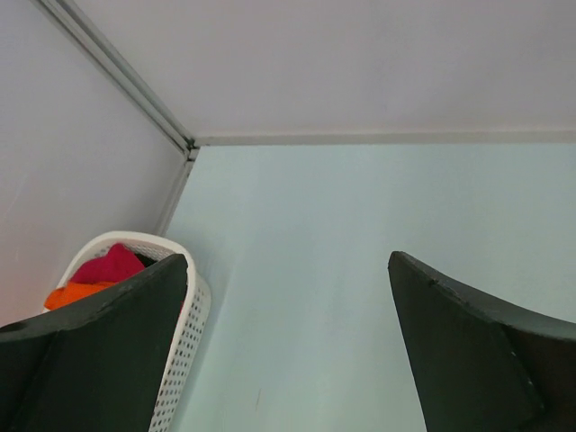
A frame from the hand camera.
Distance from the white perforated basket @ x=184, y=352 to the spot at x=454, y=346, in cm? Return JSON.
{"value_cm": 41.7}
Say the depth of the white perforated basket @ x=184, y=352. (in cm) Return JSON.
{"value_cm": 44.3}
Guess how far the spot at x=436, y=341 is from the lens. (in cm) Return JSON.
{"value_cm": 10.3}
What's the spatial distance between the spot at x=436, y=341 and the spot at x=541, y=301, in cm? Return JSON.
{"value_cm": 36.2}
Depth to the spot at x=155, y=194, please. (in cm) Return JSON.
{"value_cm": 67.5}
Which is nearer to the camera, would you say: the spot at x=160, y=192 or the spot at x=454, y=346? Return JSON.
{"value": "spot at x=454, y=346"}
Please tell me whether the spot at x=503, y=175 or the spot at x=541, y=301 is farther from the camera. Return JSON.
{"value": "spot at x=503, y=175"}
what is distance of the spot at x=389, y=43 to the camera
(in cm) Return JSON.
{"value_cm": 41.1}
